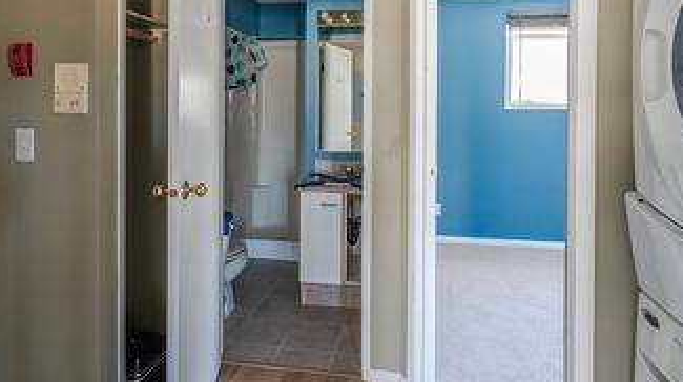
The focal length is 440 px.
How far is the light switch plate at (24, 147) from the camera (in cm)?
151.2
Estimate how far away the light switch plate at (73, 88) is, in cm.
147.9
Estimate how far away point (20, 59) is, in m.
1.50
